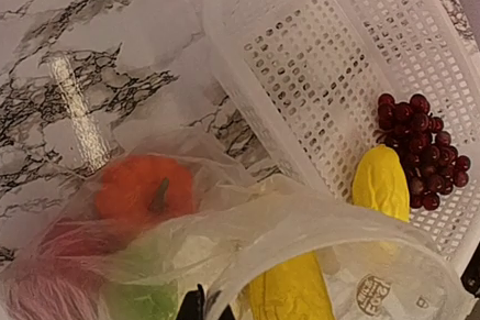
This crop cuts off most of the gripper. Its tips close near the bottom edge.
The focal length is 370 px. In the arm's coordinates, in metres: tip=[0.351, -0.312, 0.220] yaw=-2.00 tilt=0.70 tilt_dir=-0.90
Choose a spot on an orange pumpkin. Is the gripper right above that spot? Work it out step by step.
Orange pumpkin: at (137, 199)
Spot straight below the gripper: (115, 225)
Offset right in the image ≈ 0.009 m
Offset up in the image ≈ 0.024 m
Image right, in the arm's axes = (cos(yaw), sin(yaw)) = (cos(-2.00), sin(-2.00)) = (-0.416, -0.909)
Image up, in the arm's axes = (-sin(yaw), cos(yaw)) = (0.909, -0.416)
Move = offset right × image right + offset up × image up = 0.009 × (-0.416, -0.909) + 0.024 × (0.909, -0.416) = (0.018, -0.018) m
Goal = tip + move = (0.351, -0.312) + (0.018, -0.018) = (0.369, -0.330) m
Length of the move = √(0.018² + (-0.018)²) = 0.025 m
Lined up (within 0.02 m)? 0.025 ≥ 0.02, so no
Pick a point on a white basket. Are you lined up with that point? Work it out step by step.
White basket: at (325, 22)
Spot straight below the gripper: (115, 225)
Offset right in the image ≈ 0.225 m
Offset up in the image ≈ 0.207 m
Image right, in the arm's axes = (cos(yaw), sin(yaw)) = (cos(-2.00), sin(-2.00)) = (-0.416, -0.909)
Image up, in the arm's axes = (-sin(yaw), cos(yaw)) = (0.909, -0.416)
Move = offset right × image right + offset up × image up = 0.225 × (-0.416, -0.909) + 0.207 × (0.909, -0.416) = (0.095, -0.291) m
Goal = tip + move = (0.351, -0.312) + (0.095, -0.291) = (0.446, -0.603) m
Length of the move = √(0.095² + (-0.291)²) = 0.306 m
Lined up (within 0.02 m)? 0.306 ≥ 0.02, so no
